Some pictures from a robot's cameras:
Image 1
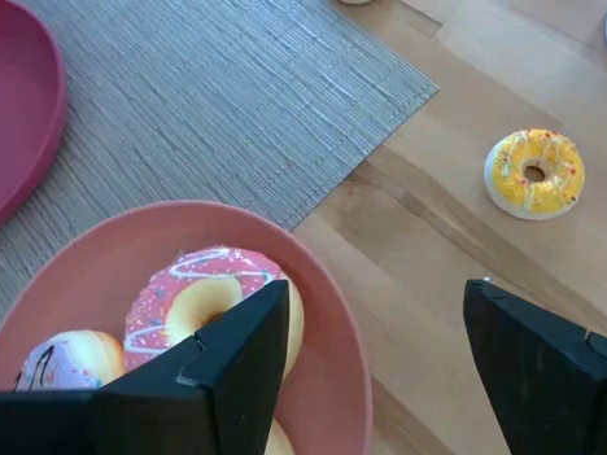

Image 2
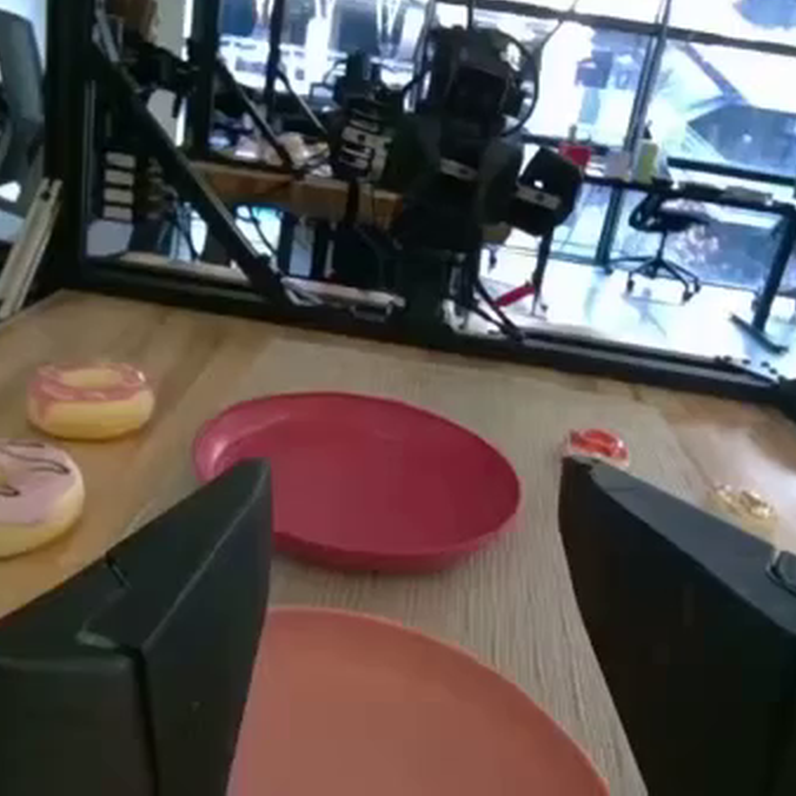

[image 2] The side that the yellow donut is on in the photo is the left.
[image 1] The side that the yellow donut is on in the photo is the right.
